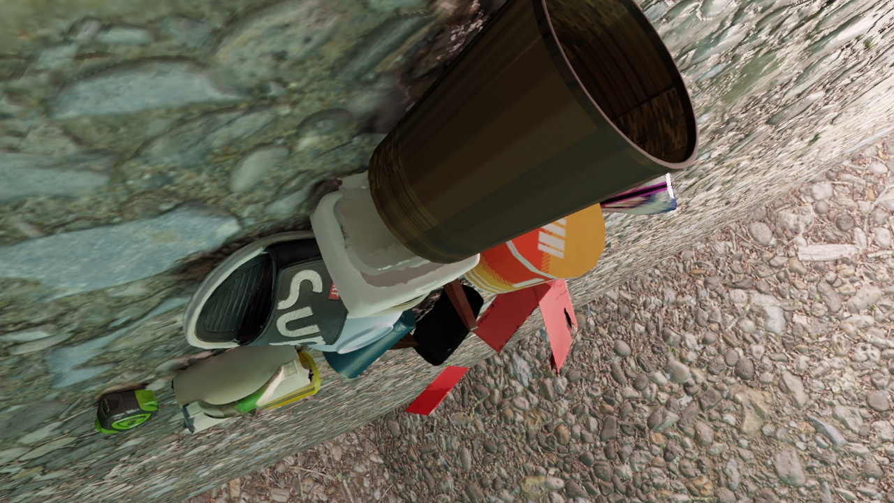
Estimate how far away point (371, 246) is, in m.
0.42
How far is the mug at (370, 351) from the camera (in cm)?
89.7
